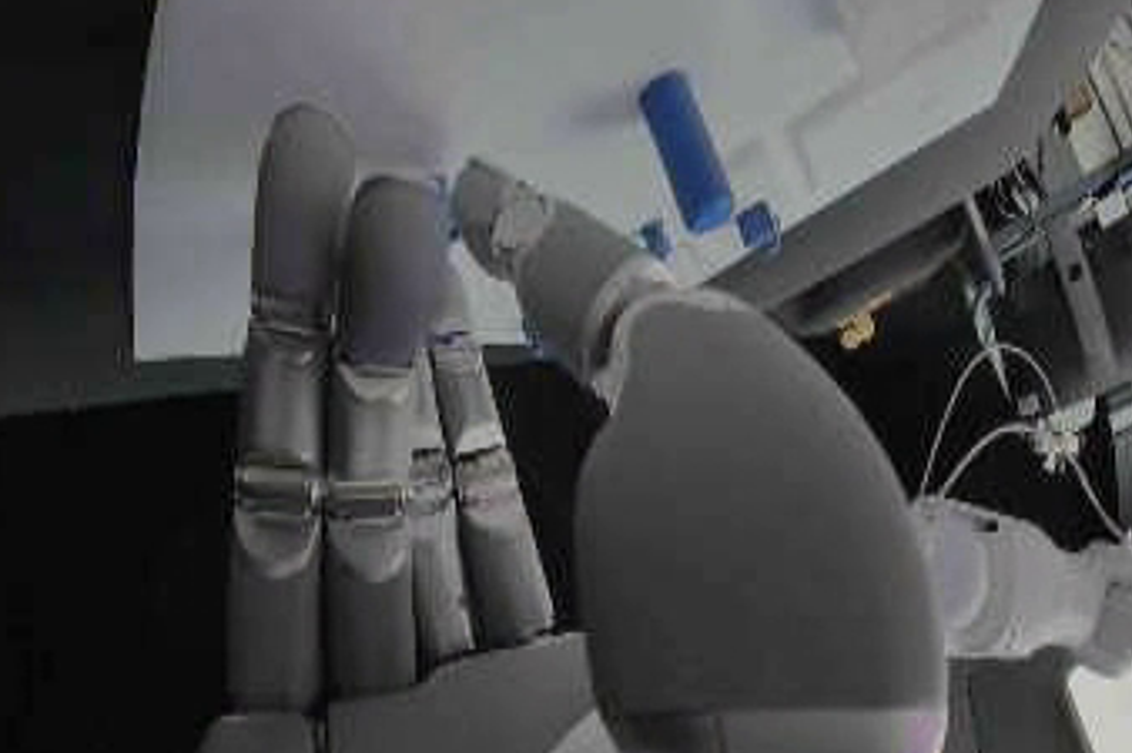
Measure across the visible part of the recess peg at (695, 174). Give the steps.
Real size ≈ 4.1 cm
Opposite edges: (658, 75), (716, 228)
Apparent size = √((716 - 658)² + (228 - 75)²) = 164 px
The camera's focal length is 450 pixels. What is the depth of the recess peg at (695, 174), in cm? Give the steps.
Depth = focal length · real size / apparent size = 450 · 4.1 / 164 = 11.2 cm
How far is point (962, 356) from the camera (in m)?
2.079
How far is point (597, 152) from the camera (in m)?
0.159
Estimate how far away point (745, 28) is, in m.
0.121
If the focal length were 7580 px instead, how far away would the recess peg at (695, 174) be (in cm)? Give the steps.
Depth = focal length · real size / apparent size = 7580 · 4.1 / 164 = 189.5 cm
